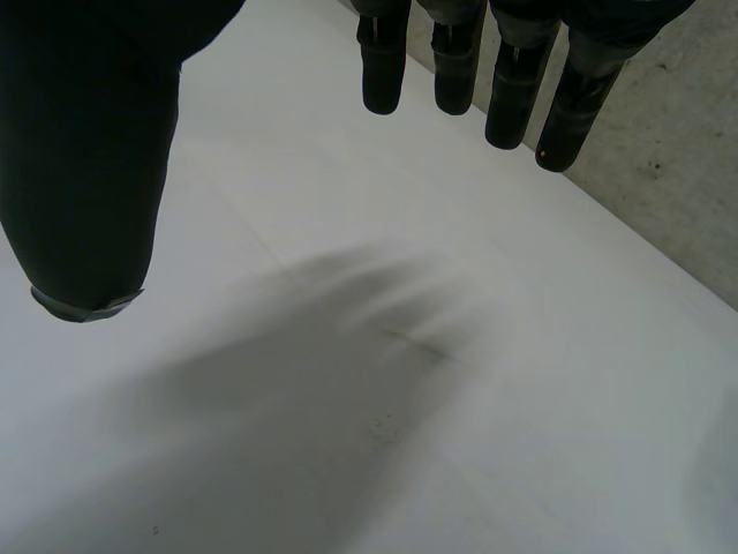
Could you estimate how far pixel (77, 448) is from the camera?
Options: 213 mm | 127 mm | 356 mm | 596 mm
127 mm
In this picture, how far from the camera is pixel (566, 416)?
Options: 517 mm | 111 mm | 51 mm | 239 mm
239 mm
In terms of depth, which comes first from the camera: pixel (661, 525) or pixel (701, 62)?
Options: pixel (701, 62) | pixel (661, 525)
pixel (661, 525)
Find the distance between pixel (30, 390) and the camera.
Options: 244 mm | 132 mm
132 mm
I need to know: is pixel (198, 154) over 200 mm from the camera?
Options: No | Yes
Yes
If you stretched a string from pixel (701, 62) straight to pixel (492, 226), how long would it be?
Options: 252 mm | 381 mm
381 mm
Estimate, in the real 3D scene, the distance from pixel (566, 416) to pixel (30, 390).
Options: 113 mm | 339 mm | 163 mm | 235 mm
235 mm
